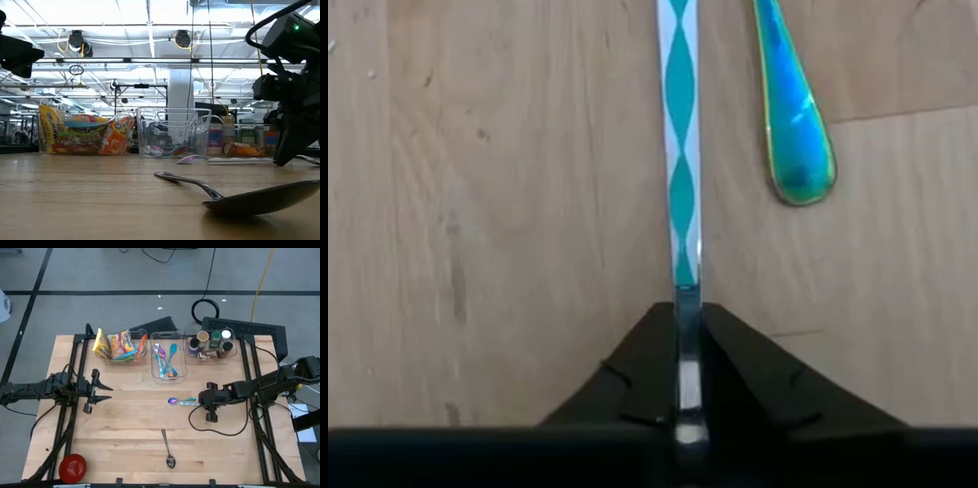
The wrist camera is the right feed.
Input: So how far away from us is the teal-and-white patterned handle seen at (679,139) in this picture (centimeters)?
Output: 11.1
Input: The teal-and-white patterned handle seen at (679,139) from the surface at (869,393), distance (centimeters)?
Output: 6.8
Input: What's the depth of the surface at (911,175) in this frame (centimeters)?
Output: 11.2
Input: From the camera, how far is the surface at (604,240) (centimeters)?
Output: 10.9
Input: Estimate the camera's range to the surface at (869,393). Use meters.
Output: 0.107
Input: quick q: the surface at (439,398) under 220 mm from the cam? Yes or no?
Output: Yes
